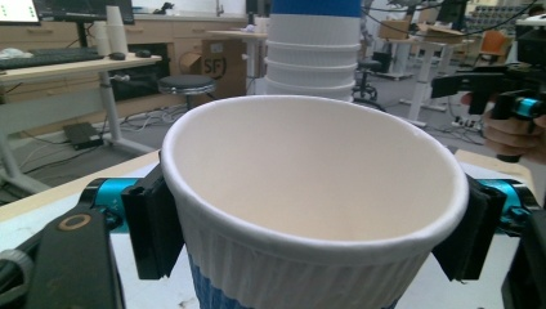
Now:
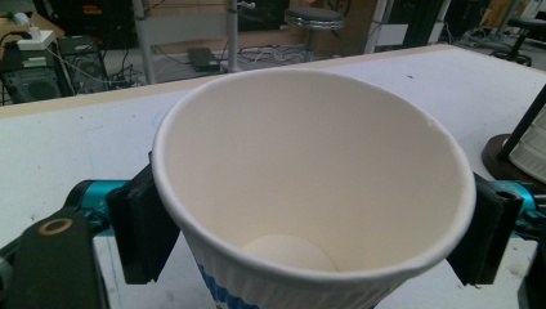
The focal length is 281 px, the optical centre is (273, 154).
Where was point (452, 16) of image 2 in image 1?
hidden
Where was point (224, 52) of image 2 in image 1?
[106, 124]
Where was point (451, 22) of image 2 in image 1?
hidden
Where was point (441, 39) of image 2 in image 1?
hidden
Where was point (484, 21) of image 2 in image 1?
hidden
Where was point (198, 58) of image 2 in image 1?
[77, 135]
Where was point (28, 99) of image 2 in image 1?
out of view
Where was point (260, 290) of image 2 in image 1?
on the gripper
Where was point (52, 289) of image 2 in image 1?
on the gripper
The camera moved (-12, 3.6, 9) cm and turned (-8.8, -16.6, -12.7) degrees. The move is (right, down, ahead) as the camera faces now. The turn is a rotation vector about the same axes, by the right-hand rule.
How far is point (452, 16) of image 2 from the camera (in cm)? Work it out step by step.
In image 1: hidden, so can't triangulate
Depth by eye ≈ 335.4 cm
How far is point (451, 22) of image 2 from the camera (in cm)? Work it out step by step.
In image 1: hidden, so can't triangulate
Depth by eye ≈ 339.8 cm
